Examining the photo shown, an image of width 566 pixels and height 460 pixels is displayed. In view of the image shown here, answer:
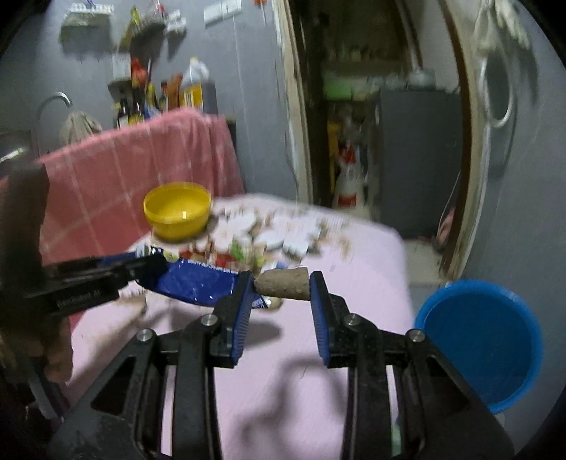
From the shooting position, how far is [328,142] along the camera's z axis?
149.9cm

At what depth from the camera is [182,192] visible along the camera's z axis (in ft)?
1.459

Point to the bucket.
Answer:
(485, 343)

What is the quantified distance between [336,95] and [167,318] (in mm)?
1857

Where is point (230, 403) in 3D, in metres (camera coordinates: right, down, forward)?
(-0.041, 0.152, 0.135)

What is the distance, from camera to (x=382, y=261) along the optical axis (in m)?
0.288

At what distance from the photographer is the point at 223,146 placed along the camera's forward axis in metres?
0.649

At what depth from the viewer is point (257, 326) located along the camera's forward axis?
21.7 centimetres

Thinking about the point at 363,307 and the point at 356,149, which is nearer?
the point at 363,307

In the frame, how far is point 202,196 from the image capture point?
437 mm

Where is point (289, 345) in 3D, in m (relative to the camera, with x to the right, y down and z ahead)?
(0.010, 0.120, 0.192)

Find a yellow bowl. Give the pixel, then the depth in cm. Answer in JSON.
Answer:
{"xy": [177, 210], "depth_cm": 44.4}

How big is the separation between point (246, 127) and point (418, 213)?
0.986 metres

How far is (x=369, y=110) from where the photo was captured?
110.1 cm

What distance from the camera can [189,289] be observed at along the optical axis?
6.52 inches

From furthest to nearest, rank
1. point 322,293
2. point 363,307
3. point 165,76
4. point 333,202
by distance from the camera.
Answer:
point 333,202
point 165,76
point 363,307
point 322,293

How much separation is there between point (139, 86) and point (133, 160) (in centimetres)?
54.3

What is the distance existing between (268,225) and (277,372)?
255 millimetres

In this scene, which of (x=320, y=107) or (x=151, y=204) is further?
(x=320, y=107)
